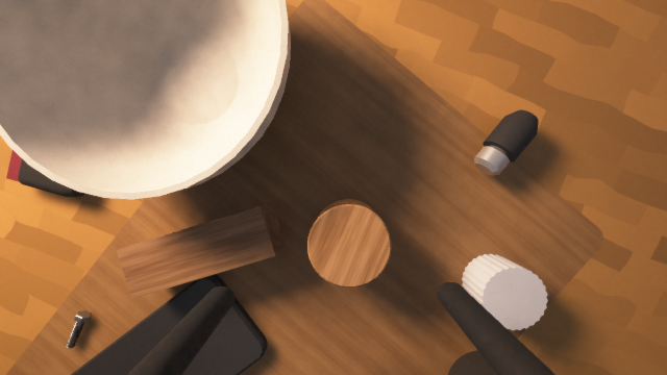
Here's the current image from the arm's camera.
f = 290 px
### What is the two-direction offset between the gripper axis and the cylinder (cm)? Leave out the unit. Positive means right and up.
0.8, 1.5

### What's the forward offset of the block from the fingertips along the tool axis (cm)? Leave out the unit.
4.3

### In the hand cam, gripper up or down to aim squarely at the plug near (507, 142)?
up

